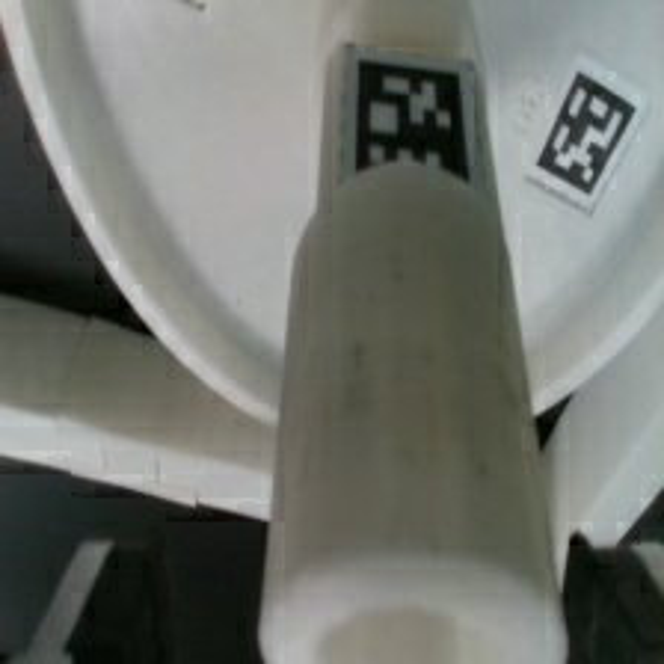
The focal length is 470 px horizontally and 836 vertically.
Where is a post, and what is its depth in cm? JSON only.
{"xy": [401, 386], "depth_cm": 6.2}
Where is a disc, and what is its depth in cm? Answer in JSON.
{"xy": [208, 179], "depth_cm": 15.5}
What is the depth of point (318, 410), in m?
0.07
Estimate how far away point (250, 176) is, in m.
0.15
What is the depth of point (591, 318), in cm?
16.5
